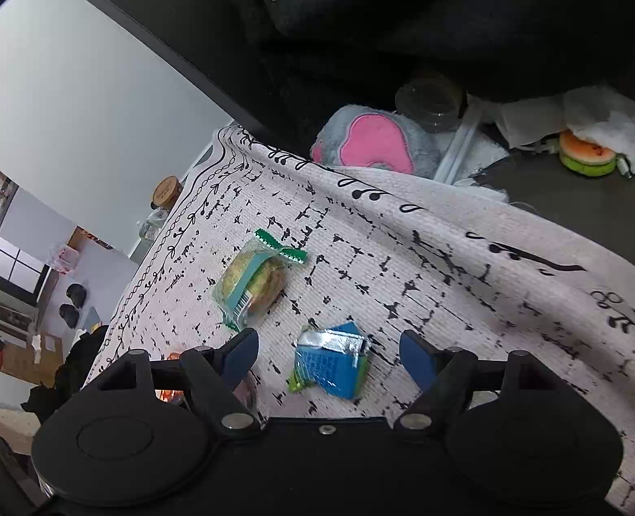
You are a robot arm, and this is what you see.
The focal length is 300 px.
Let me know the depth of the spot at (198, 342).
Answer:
It's about 24.2 centimetres away.
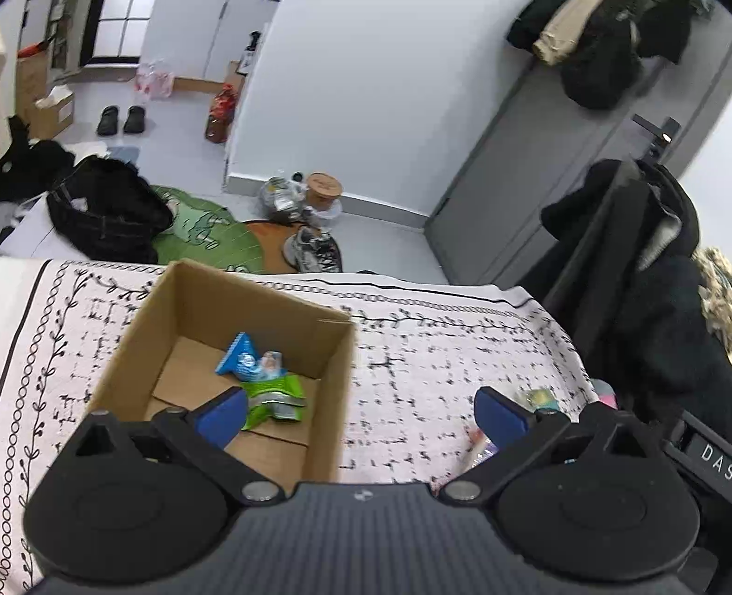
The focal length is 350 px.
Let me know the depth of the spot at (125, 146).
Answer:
It's about 113.1 centimetres away.
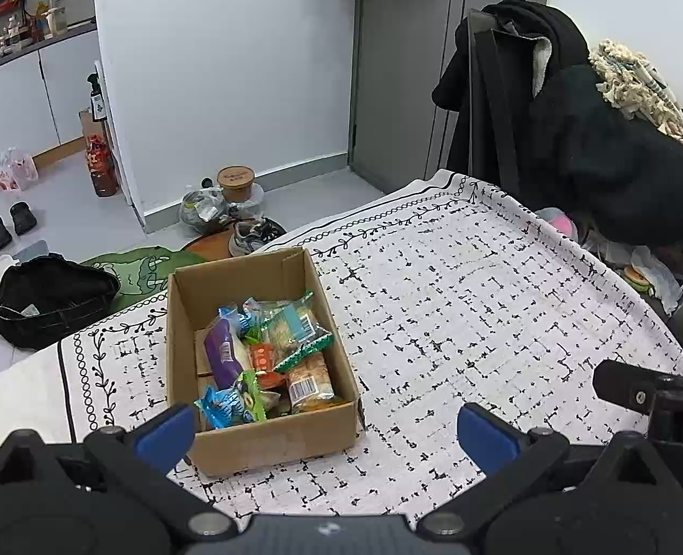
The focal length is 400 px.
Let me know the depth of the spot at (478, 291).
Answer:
It's about 51.1 centimetres away.
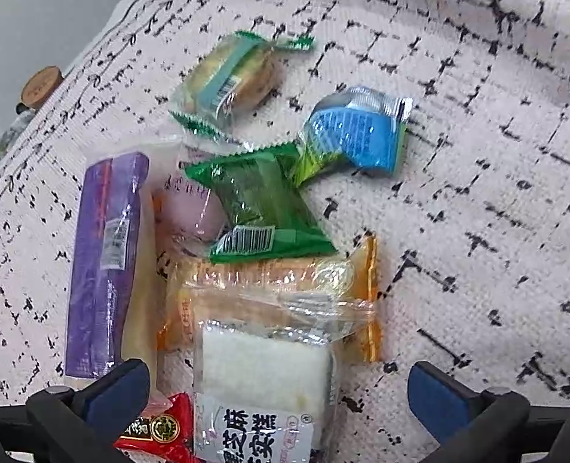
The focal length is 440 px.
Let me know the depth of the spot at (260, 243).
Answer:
It's about 17.4 centimetres away.
